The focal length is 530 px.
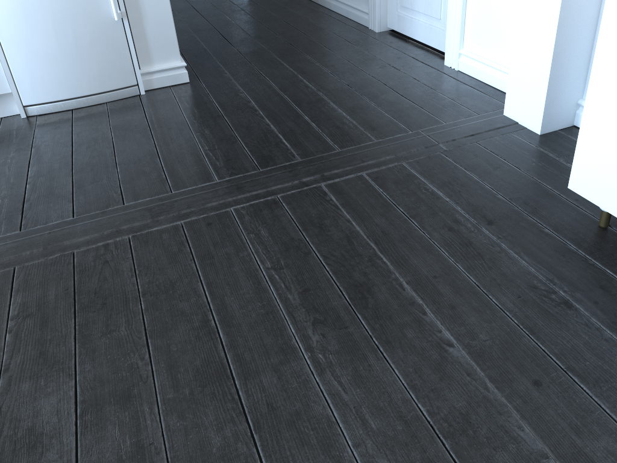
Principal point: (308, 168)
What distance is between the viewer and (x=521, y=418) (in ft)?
3.61

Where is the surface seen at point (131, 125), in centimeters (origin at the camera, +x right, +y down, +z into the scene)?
(-85, -20, 255)

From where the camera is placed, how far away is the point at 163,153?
227cm

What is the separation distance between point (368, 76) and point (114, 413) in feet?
7.07

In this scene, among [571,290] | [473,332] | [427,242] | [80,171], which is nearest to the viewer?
[473,332]

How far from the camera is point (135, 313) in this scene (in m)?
1.44

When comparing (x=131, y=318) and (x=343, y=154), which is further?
(x=343, y=154)

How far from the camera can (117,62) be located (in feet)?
9.11

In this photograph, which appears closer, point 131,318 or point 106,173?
point 131,318

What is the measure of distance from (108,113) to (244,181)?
114cm

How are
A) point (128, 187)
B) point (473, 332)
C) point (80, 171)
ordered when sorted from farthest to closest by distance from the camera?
point (80, 171), point (128, 187), point (473, 332)

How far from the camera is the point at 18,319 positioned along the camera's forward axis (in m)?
1.46

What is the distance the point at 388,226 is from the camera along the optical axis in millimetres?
1708

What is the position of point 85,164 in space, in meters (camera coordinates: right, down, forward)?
(-0.94, -0.02, 2.23)

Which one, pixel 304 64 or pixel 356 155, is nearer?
pixel 356 155

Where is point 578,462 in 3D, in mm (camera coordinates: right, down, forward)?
(516, 562, 1015)

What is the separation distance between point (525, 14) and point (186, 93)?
172cm

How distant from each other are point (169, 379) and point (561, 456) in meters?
0.85

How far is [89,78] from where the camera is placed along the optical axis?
9.01 feet

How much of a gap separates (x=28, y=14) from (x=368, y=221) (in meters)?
1.94

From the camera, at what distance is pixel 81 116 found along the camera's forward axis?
8.86 ft

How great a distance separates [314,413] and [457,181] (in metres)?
1.05

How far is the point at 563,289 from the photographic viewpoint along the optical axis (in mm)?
1412
